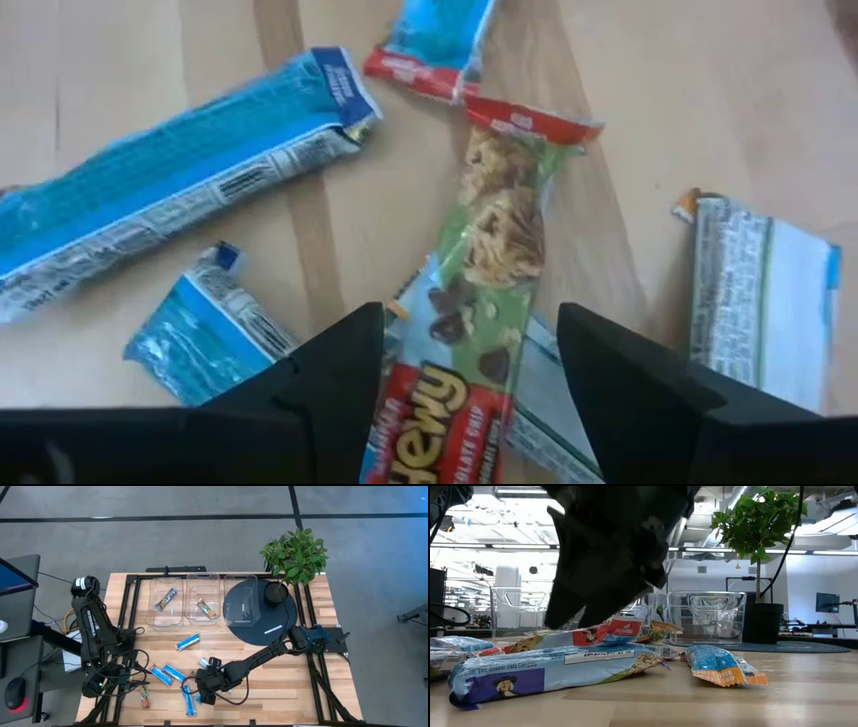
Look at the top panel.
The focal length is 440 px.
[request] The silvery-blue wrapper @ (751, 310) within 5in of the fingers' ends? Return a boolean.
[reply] True
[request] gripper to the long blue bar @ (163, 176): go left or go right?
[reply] Left.
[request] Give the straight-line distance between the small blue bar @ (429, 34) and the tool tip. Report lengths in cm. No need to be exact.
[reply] About 9cm.
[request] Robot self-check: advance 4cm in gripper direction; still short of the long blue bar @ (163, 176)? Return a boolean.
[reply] False
